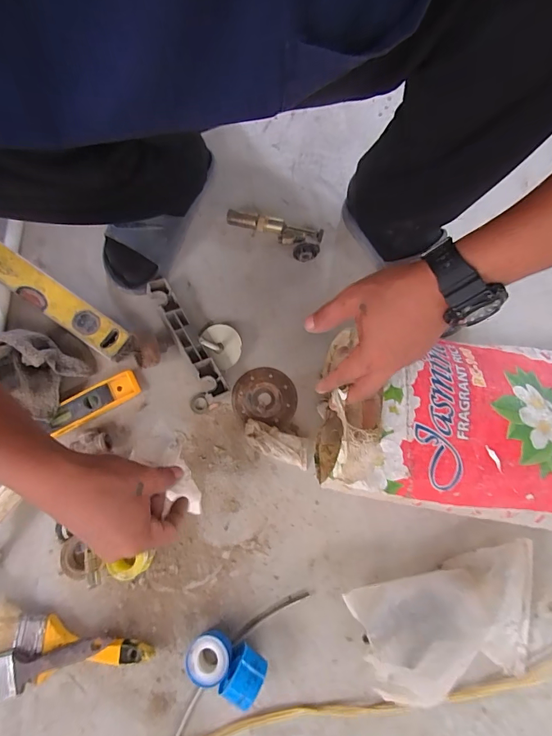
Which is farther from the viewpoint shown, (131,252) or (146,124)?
(131,252)

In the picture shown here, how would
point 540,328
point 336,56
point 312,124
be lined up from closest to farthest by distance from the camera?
1. point 336,56
2. point 540,328
3. point 312,124

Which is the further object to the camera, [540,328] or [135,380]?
[540,328]

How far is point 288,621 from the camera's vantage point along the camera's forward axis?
502 millimetres

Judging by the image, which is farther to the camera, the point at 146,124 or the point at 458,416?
the point at 458,416

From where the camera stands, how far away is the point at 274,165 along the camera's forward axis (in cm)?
66.1

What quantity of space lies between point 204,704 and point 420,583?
0.301 meters

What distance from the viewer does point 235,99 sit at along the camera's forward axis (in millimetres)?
264

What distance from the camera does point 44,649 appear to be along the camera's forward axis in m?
0.471

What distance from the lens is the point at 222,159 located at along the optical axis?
2.099 ft

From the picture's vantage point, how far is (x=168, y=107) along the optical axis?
252mm

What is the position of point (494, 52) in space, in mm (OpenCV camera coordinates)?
(161, -234, 293)

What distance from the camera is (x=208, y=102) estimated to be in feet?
0.850

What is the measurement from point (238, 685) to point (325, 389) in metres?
0.346

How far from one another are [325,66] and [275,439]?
407mm

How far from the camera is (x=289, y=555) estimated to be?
518 mm

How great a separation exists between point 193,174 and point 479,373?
0.446 metres

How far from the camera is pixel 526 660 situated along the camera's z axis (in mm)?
499

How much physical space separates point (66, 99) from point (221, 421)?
40.4 centimetres

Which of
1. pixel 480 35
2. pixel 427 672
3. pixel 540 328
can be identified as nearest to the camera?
pixel 480 35

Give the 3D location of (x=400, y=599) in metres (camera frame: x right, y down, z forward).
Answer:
(0.144, 0.269, 0.461)

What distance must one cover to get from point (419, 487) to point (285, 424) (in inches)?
7.83

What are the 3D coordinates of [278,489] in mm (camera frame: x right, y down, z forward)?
(2, 166, 534)
